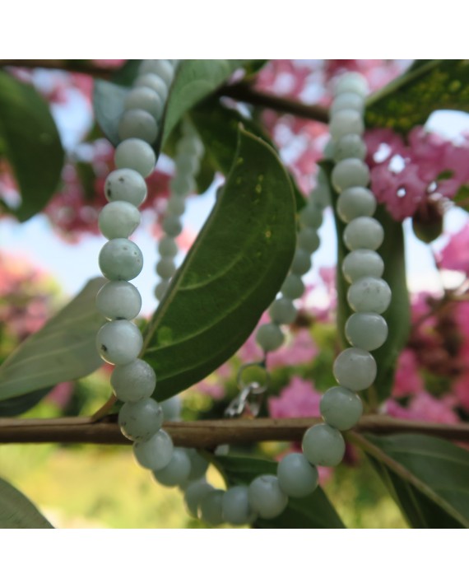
Identify whichever of the spot at (359, 177) and the pale green bead at (140, 419) lies farther from the camera.
Answer: Of the pair the spot at (359, 177) and the pale green bead at (140, 419), the one farther out is the spot at (359, 177).
is the round bead at (119, 342) nearer to camera compared to the spot at (188, 75)
True or false?
Answer: true
Report the depth value at the green leaf at (225, 273). (Unit: inches) Roughly is fine.
Answer: From the viewpoint of this photo, the green leaf at (225, 273) is 7 in away.
i need the depth for the spot at (454, 92)
(Unit: inches) Roughly is fine.
Answer: Relative to the camera, the spot at (454, 92) sits at a depth of 8 in.
Would you say the spot at (420, 77) sits under 3.5 in away from the camera? True or false?
Answer: false
Distance of the green leaf at (225, 273) relative to the round bead at (119, 342) (inches)? Roughly is fine.
Answer: The estimated distance from the green leaf at (225, 273) to the round bead at (119, 342) is 1 in.
dist the pale green bead at (140, 419) to the spot at (188, 75) (inches)? Roughly is fine.
Answer: As the crow flies, the pale green bead at (140, 419) to the spot at (188, 75) is 3 in.
